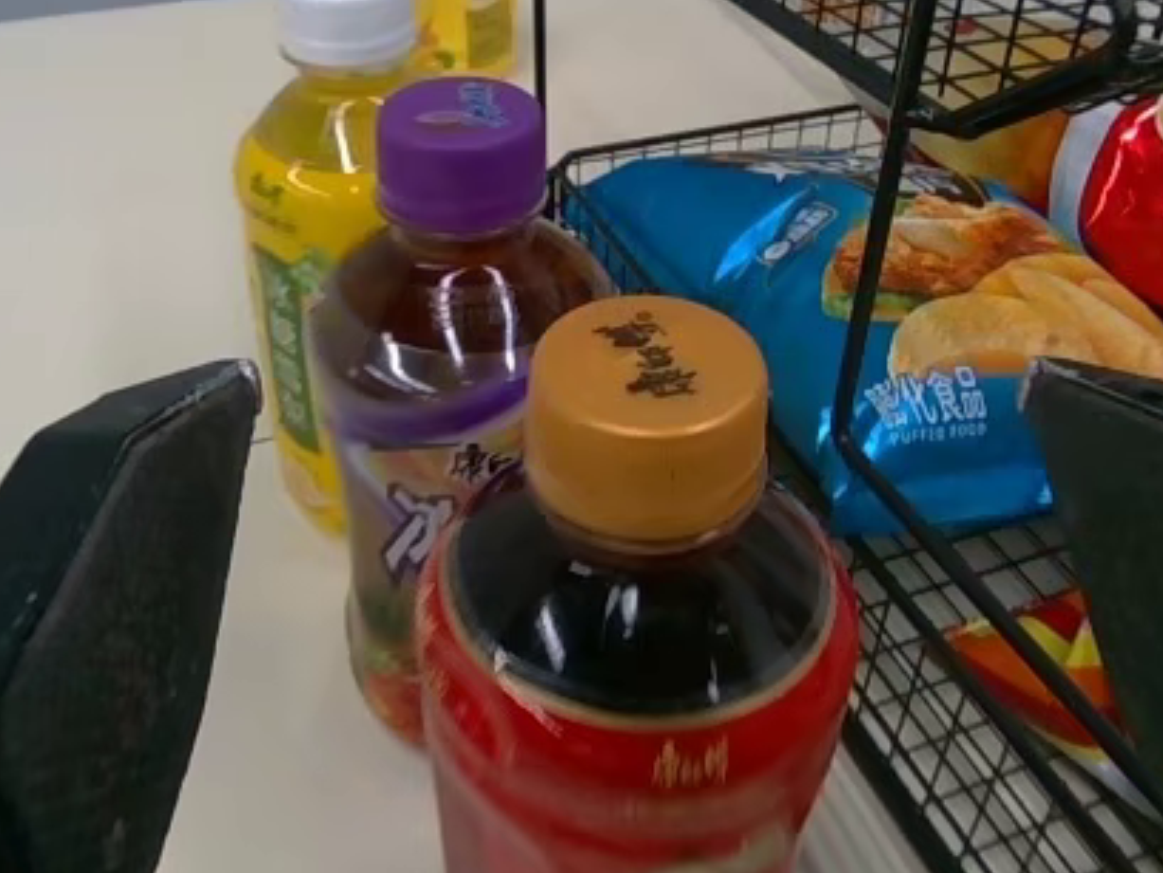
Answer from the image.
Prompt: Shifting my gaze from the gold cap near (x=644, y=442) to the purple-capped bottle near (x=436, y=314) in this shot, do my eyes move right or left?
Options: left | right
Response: left

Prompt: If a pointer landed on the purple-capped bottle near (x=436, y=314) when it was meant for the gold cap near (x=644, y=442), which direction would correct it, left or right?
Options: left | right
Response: right

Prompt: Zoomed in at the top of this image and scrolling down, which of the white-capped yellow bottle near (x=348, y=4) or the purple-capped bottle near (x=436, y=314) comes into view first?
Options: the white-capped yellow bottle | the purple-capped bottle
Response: the white-capped yellow bottle

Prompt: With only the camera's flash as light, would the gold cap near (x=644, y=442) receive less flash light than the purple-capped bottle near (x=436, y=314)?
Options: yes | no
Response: no

